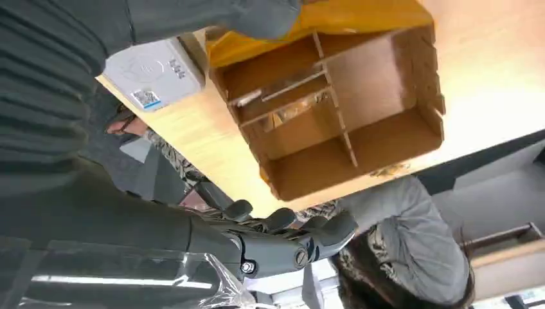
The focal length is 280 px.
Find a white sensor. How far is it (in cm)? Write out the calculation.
Pixel: (154, 72)
Edge pixels: (118, 90), (189, 58)
Size in the image = √((189 - 118)² + (90 - 58)²) = 78 px
Actual size ≈ 8.3 cm
Depth = focal length · actual size / size in the image = 280 · 8.3 / 78 = 29.8 cm
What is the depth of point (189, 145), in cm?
42.9
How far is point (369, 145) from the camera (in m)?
0.33
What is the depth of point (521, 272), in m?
2.14
